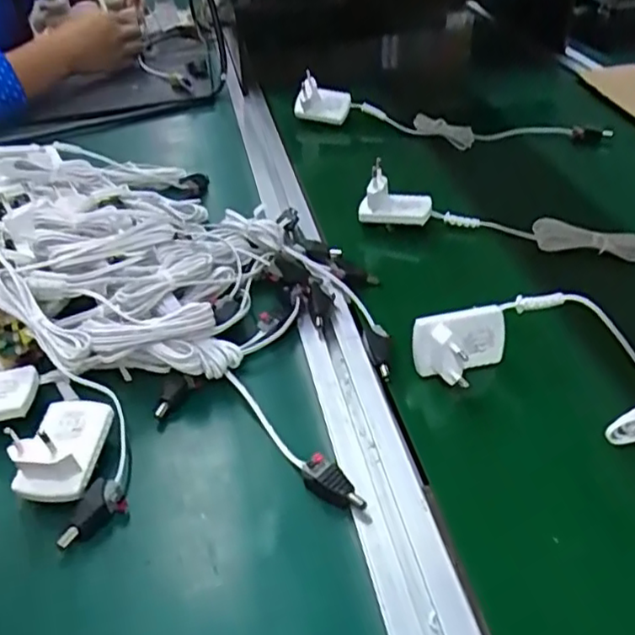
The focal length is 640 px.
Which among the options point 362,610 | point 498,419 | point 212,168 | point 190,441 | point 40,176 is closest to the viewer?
point 362,610

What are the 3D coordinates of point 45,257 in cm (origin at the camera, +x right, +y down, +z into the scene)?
(-18.5, -4.1, 43.5)

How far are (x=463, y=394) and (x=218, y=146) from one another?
0.435m

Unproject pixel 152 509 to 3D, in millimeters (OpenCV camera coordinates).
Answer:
(-89, 104, 345)

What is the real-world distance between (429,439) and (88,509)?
0.704 ft

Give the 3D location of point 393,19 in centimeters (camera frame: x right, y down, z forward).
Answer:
(12.6, -49.1, 105.4)

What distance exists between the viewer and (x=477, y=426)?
1.389ft

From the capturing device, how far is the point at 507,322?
0.417 m

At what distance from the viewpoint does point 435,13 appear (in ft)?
3.637

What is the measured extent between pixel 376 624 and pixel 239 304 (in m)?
0.226

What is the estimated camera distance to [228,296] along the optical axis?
1.461 ft

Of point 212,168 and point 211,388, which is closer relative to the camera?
point 211,388

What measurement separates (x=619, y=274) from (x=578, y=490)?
7.79 inches

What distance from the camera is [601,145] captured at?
690 millimetres

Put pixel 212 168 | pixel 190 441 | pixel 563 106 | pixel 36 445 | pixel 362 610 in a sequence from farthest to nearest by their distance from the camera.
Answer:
1. pixel 563 106
2. pixel 212 168
3. pixel 190 441
4. pixel 36 445
5. pixel 362 610

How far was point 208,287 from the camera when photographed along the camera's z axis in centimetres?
44.5

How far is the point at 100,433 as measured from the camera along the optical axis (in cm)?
35.8

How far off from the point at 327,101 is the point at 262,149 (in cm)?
10.8

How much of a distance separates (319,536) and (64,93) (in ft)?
2.221

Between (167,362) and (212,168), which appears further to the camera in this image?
(212,168)

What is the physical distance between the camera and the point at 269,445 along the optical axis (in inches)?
14.44

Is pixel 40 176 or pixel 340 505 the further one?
pixel 40 176

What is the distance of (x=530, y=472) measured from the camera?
1.382 feet
